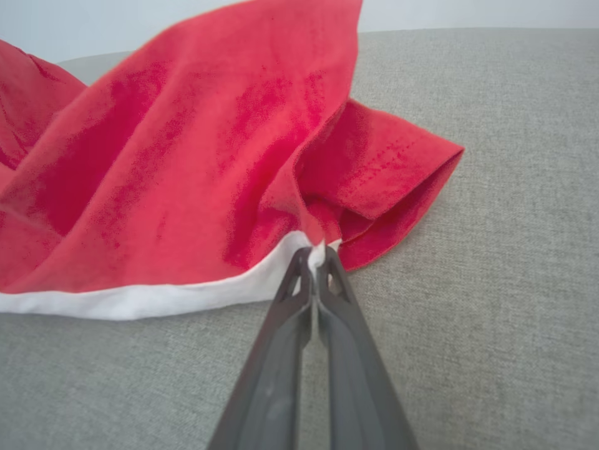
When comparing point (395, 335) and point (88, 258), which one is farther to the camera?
point (88, 258)

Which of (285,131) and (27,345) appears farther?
(27,345)

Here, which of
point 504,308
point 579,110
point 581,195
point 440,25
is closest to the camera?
point 504,308

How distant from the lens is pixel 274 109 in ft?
0.386

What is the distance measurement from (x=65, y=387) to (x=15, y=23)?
1008mm

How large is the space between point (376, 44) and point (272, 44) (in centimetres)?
22.1

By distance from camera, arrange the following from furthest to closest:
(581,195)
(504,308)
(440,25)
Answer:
(440,25) → (581,195) → (504,308)

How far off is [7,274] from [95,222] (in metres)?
0.064

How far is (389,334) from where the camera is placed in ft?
0.356

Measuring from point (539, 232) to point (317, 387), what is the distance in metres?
0.110

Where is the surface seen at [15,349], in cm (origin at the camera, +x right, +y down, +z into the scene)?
(-13.6, 5.9, 14.8)

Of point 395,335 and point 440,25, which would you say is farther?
point 440,25

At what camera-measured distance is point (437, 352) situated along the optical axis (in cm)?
10.1

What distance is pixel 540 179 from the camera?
135 mm

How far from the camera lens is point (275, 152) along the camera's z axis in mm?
119

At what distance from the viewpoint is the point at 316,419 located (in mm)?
98

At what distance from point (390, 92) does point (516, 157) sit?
0.097 m

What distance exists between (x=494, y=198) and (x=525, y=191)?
1.5 centimetres

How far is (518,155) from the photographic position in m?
0.148

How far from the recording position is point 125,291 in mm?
135

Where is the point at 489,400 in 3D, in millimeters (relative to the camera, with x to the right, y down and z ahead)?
(61, 56, 88)

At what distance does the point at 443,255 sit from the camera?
0.123m

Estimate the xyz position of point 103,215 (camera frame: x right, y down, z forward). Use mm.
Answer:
(-78, -4, 129)
